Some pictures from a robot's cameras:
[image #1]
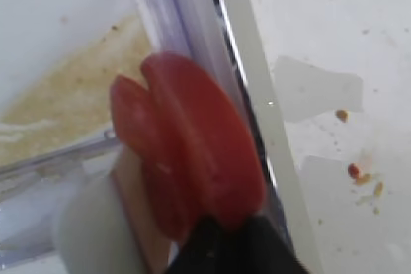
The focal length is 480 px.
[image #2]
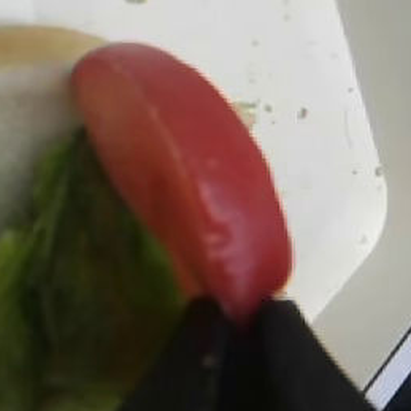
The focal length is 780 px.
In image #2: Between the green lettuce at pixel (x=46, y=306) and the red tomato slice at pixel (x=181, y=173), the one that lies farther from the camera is the green lettuce.
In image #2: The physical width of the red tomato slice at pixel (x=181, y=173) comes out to two centimetres.
